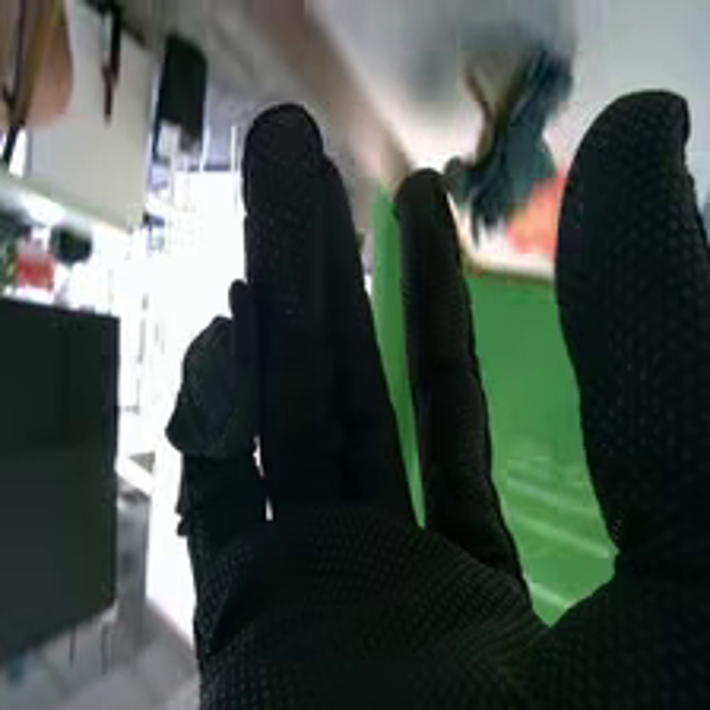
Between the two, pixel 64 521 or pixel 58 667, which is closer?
pixel 64 521

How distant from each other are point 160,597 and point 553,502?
3171mm

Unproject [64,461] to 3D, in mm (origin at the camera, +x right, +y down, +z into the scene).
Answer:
(-531, 111, 642)

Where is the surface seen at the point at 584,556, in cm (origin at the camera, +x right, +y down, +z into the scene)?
(63.6, 32.3, 99.8)

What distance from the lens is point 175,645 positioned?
9.689ft

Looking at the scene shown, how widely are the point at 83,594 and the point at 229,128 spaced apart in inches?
82.13

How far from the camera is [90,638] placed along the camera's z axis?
9.705ft

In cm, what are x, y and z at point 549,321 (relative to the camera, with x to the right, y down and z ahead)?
(58.0, -5.2, 108.1)

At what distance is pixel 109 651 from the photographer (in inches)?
113.22

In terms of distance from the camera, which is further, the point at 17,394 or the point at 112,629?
the point at 112,629

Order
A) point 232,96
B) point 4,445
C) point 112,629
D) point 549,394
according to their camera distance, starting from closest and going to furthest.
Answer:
point 4,445 < point 549,394 < point 232,96 < point 112,629

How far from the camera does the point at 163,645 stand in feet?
9.684

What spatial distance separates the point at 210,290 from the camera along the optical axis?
8.857 feet

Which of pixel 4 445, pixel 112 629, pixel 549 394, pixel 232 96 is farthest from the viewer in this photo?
pixel 112 629

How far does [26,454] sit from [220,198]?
2261 mm

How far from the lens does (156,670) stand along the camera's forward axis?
9.147ft

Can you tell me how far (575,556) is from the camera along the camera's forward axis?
100.8cm

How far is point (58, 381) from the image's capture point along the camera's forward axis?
0.632 meters

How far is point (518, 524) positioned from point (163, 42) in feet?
6.490

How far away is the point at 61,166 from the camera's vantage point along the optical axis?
152.5 cm

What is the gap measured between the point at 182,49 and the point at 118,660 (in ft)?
8.778

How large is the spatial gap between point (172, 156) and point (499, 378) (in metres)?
1.625

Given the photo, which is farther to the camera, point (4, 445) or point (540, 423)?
point (540, 423)
